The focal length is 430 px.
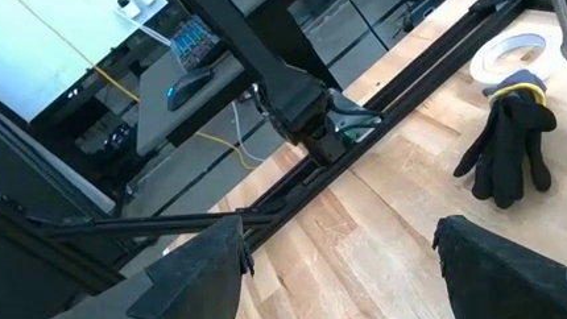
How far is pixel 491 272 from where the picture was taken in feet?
0.254

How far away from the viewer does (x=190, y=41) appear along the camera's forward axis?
3.752 ft

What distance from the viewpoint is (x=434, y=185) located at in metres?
0.510

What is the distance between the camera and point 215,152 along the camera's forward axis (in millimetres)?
2928

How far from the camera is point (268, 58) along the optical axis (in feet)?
1.756

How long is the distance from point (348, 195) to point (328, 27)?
9.394ft

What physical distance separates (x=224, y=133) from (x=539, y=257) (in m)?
2.926

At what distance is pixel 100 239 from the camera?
61.5 cm

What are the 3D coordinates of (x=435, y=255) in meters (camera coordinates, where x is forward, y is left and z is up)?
(0.446, -0.162, -0.101)

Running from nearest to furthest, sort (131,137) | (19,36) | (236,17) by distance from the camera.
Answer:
(236,17), (19,36), (131,137)

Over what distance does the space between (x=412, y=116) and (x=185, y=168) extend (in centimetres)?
261.3

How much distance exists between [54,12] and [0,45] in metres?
0.358

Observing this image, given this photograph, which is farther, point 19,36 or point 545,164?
point 19,36

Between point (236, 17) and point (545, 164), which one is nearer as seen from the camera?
point (545, 164)

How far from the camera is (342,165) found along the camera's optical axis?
63.7 centimetres

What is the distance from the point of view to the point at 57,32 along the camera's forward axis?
7.995 feet

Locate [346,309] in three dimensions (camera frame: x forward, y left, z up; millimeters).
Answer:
(473, -70, -167)

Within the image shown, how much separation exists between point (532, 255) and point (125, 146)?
11.326 ft

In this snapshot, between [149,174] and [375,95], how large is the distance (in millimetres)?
2987

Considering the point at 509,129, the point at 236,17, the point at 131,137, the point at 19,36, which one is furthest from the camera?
the point at 131,137

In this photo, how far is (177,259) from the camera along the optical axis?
3.11 inches

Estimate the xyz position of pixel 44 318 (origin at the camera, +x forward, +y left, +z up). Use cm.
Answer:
(272.6, 149.0, -99.2)

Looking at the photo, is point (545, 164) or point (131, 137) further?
point (131, 137)
